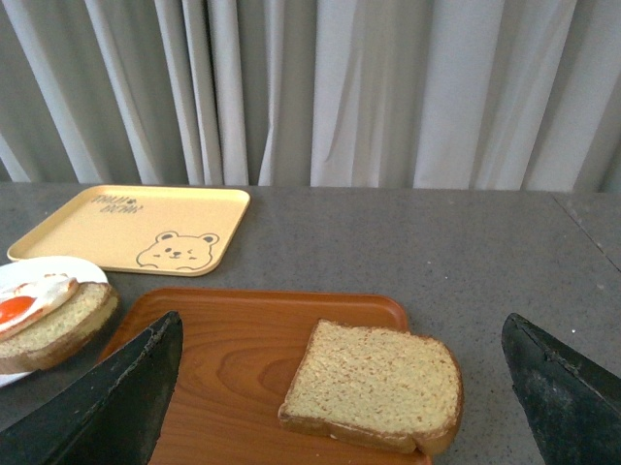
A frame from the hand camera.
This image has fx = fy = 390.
Q: The gripper must shift which way to line up with the wooden tray @ (233, 357), left or right?
A: left
Q: The wooden tray @ (233, 357) — depth? A rough figure will do.
A: 0.39 m
Q: Relative to the claw's center line in the wrist camera, how far up or down is the wooden tray @ (233, 357)? A rough figure will do.
A: 0.23 m down
